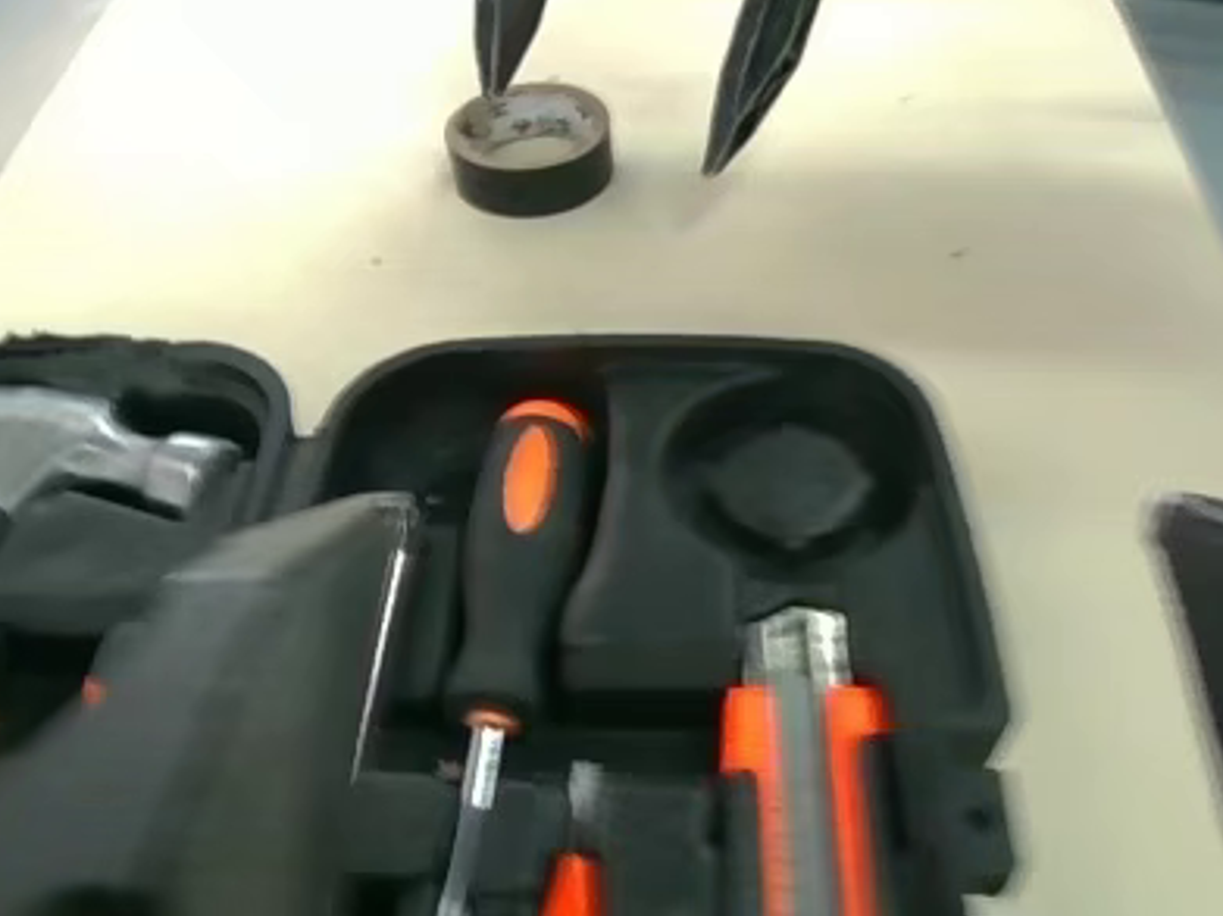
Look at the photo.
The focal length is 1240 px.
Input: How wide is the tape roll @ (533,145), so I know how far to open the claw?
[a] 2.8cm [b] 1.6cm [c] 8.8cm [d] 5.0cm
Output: d
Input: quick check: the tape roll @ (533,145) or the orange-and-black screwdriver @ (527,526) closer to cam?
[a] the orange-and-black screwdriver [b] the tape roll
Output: a
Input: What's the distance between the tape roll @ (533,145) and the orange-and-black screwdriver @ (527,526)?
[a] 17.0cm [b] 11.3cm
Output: a
